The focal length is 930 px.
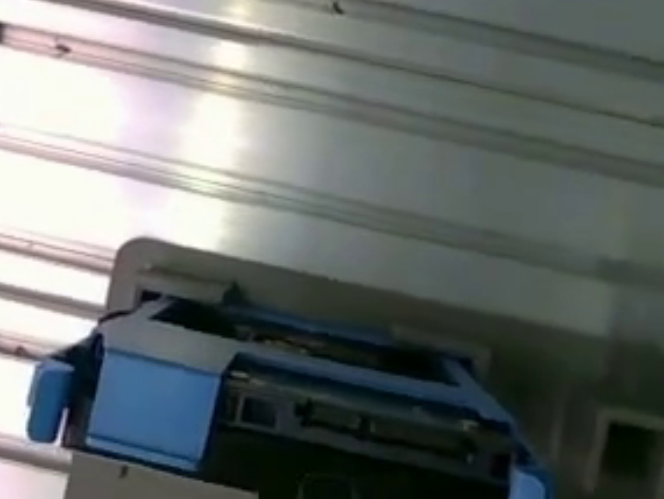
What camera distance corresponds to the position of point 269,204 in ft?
1.198

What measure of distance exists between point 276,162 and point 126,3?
0.088 metres

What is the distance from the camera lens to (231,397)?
0.689 ft

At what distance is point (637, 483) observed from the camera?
34.0cm

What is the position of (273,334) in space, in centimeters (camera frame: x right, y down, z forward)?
(-2.0, 2.8, 31.6)

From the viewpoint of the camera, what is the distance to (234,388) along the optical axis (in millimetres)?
211

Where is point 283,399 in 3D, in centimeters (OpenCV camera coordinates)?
(-1.1, 3.3, 21.1)

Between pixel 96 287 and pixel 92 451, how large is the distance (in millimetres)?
165

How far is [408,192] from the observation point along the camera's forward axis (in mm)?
365

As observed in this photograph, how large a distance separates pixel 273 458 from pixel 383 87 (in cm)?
19.2

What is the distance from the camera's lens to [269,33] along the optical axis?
0.363m

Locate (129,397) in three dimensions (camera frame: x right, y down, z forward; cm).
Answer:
(-4.5, 3.2, 20.5)

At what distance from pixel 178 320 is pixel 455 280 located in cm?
12.4

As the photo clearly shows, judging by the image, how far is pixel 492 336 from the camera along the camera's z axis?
36.1cm

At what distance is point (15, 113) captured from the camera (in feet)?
1.188

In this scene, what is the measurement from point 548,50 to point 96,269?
199mm

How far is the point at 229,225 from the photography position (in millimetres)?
365

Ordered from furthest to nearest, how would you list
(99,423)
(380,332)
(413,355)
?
(380,332) > (413,355) > (99,423)

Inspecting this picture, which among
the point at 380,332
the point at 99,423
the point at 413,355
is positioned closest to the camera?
the point at 99,423

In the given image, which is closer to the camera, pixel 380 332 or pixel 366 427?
pixel 366 427

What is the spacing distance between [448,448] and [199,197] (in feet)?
0.598

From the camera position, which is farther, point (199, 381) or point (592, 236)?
point (592, 236)
